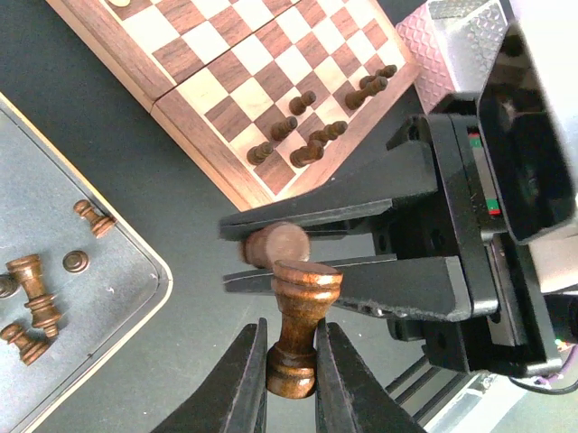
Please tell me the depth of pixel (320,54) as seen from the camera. I'd estimate 35.1 centimeters.
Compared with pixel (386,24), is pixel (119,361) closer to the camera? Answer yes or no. yes
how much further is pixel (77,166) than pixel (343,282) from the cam Around 14.1 centimeters, I think.
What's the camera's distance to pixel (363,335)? Close to 36.1 centimeters.
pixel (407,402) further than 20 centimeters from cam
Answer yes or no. yes
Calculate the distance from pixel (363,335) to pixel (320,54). It comes to 28.6 centimeters.
